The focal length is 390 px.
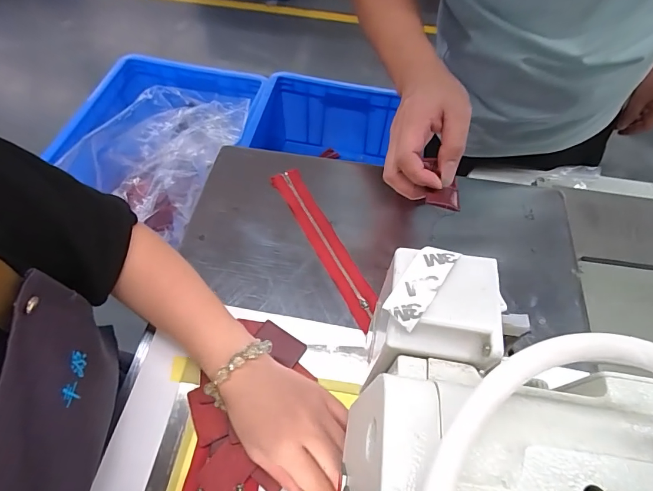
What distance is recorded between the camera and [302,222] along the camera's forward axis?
0.478 metres

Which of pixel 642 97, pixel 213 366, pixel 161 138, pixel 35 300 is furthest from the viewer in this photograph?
pixel 161 138

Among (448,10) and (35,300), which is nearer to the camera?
(35,300)

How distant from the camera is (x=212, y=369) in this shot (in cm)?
32.5

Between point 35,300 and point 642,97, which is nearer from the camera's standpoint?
point 35,300

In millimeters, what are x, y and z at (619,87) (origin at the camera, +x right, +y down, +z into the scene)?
(378, -203, 503)

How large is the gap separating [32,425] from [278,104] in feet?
2.803

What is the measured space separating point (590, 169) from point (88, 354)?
0.712 metres

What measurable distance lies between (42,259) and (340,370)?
0.882ft

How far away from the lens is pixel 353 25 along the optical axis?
7.066 ft

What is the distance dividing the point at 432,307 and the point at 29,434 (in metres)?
0.257

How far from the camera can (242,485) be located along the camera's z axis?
33.0 cm

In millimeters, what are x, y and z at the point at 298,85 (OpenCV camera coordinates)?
(-65, -372, 910)

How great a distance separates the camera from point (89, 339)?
30.6cm

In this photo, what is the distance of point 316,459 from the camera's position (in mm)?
290

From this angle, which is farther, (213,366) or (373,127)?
(373,127)

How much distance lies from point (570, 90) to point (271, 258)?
0.433 metres

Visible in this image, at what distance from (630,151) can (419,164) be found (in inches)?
74.52

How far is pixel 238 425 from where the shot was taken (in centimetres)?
31.0

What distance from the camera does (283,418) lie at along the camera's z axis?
0.961 feet

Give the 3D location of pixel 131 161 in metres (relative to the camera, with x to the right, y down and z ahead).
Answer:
(-0.416, -0.178, 0.831)

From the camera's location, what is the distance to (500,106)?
1.815 ft

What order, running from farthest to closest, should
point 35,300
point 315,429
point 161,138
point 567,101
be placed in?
point 161,138, point 567,101, point 315,429, point 35,300
